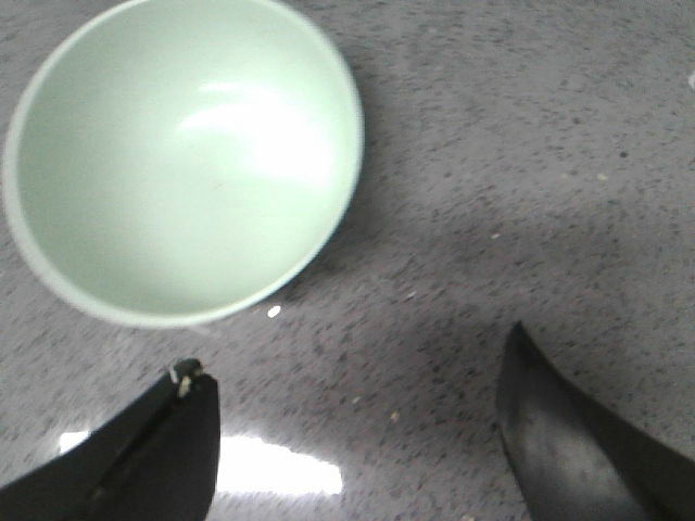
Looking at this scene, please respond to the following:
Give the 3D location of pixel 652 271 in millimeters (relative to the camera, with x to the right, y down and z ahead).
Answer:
(135, 10, 240)

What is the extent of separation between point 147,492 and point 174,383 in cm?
2.1

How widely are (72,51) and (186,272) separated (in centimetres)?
10.2

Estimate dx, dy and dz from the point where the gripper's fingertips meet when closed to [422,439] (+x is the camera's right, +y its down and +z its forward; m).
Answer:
(0.030, 0.049, 0.110)

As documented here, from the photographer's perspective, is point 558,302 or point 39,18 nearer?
point 558,302

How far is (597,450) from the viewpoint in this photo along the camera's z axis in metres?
0.07

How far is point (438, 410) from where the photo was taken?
0.23 metres

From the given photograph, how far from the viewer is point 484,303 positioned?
0.24 meters

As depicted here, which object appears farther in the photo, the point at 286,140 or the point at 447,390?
the point at 286,140

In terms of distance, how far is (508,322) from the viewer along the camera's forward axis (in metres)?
0.24

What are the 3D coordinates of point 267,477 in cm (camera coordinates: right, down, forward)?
(-3.5, 9.7, 22.7)

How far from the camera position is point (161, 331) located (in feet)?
0.80

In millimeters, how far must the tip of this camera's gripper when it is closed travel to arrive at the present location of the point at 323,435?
123

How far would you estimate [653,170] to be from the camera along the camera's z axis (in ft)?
0.82

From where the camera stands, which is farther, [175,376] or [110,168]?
[110,168]

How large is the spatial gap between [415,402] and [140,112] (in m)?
0.18

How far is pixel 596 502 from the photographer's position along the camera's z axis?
74 mm

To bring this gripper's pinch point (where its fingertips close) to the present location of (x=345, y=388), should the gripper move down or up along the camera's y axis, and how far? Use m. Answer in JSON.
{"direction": "down", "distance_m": 0.029}

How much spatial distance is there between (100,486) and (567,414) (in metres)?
0.07

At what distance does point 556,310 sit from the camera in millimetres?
238

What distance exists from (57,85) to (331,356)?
0.16 meters

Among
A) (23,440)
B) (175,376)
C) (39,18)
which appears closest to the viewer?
(175,376)

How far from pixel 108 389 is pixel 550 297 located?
20.2 cm

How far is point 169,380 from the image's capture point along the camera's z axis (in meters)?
0.10

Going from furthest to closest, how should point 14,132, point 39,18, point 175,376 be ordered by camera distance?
point 39,18 > point 14,132 > point 175,376

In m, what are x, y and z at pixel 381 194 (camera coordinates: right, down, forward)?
(0.015, -0.026, 0.255)

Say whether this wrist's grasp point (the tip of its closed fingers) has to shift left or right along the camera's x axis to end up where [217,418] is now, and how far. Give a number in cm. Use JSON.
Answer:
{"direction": "left", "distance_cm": 3.0}
